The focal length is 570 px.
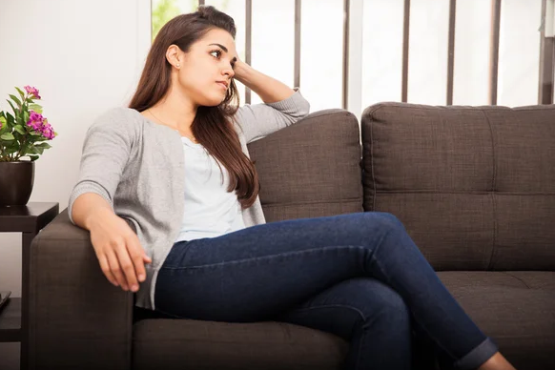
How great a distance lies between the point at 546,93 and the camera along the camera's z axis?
8.53ft

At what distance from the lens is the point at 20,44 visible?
6.55ft

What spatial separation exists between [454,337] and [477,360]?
0.06m

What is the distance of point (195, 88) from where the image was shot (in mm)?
1605

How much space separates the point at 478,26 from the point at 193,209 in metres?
3.03

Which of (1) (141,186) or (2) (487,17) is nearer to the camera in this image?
(1) (141,186)

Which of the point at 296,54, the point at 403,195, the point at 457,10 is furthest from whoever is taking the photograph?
the point at 457,10

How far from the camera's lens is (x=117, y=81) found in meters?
2.05

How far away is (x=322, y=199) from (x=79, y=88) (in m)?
0.97

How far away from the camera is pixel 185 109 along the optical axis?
5.39 feet

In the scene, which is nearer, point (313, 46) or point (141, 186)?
point (141, 186)

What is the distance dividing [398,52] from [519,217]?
3.14m

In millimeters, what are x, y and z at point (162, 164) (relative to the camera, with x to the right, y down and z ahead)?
(-287, -51, 1428)

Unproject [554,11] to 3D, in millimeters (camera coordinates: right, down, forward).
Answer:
(1208, -755, 2495)

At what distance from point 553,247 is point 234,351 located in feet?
3.72

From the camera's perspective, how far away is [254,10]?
142 inches

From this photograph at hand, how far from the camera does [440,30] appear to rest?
171 inches

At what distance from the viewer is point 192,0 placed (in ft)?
11.0

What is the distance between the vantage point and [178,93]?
1.64 m

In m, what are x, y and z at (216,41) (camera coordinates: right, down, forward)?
(-0.17, -0.40, 1.61)

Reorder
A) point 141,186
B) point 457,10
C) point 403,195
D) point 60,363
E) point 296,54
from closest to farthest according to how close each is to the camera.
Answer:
point 60,363 → point 141,186 → point 403,195 → point 296,54 → point 457,10

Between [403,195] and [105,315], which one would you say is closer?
[105,315]

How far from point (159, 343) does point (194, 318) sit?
0.10 metres
